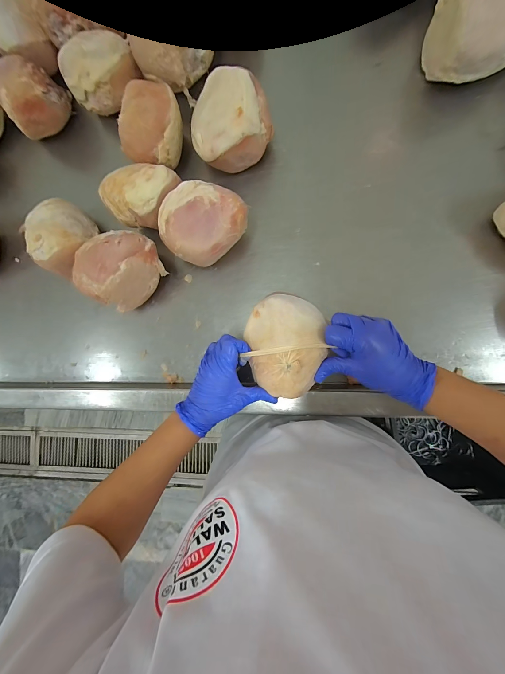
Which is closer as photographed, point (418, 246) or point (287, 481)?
point (287, 481)

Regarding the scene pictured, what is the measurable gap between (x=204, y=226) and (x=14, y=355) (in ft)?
1.604

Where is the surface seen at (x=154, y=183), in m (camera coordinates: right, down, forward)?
(-0.148, -0.231, 0.408)

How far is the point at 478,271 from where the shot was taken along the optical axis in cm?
41.2

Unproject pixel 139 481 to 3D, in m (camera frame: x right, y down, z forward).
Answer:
(-0.140, 0.180, 0.337)

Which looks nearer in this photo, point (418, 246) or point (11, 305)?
point (418, 246)

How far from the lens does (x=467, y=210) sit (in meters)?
0.424

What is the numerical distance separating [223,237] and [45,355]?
0.437 m

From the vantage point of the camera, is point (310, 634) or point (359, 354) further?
point (359, 354)

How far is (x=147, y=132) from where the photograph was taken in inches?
16.49

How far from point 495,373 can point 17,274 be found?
0.868 meters

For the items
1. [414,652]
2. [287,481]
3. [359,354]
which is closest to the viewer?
[414,652]

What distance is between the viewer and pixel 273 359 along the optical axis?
348 mm

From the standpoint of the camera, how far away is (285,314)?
13.25 inches

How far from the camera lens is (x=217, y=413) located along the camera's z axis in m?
0.364

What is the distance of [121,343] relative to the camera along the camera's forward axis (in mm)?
492

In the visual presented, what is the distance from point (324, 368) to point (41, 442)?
1.810 m

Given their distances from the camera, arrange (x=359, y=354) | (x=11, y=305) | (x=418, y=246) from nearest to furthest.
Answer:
1. (x=359, y=354)
2. (x=418, y=246)
3. (x=11, y=305)

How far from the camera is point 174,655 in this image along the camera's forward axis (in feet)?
0.495

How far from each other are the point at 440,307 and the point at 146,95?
0.554m

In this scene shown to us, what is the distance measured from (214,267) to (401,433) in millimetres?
962

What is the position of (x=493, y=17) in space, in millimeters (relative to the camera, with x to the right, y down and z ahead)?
(302, -400, 339)

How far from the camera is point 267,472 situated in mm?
259
